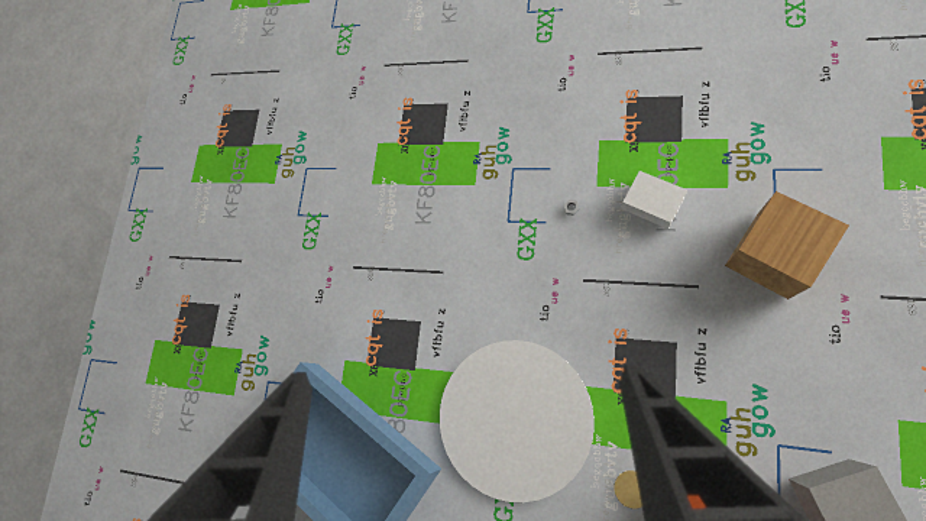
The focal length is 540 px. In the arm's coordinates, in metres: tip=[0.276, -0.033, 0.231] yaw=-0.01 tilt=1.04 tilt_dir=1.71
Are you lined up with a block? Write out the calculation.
Block: pixel (654, 200)
Going straight down, the gripper lands at: (562, 389)
Offset right in the image ≈ 0.069 m
Offset up in the image ≈ 0.119 m
Image right, in the arm's axes = (cos(yaw), sin(yaw)) = (cos(-0.01), sin(-0.01)) = (1.000, -0.010)
Image up, in the arm's axes = (-sin(yaw), cos(yaw)) = (0.010, 1.000)
Move = offset right * image right + offset up * image up = 0.069 * (1.000, -0.010) + 0.119 * (0.010, 1.000) = (0.070, 0.118) m
Goal = tip + move = (0.276, -0.033) + (0.070, 0.118) = (0.346, 0.085) m
Length of the move = sqrt(0.070^2 + 0.118^2) = 0.137 m
Lined up (within 0.02 m)? 0.137 >= 0.02, so no
